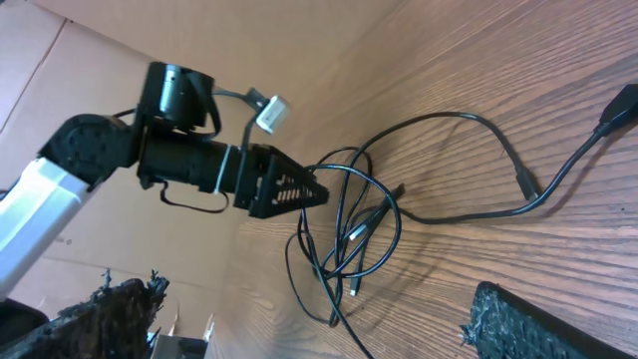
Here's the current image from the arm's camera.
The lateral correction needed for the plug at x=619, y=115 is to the right.
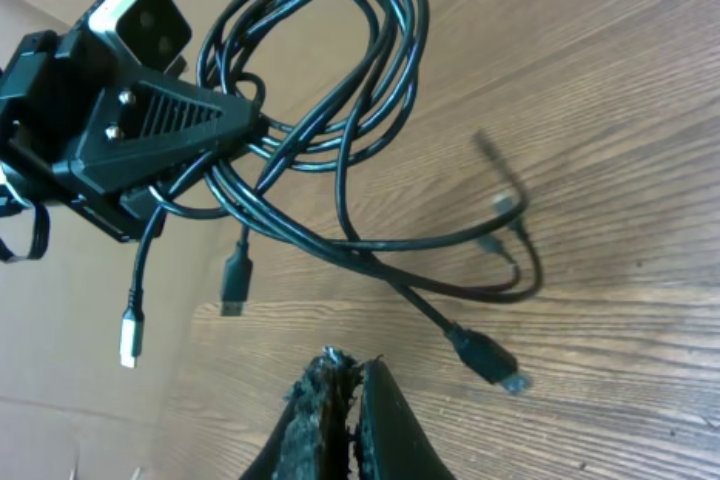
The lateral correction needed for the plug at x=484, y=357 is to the right.
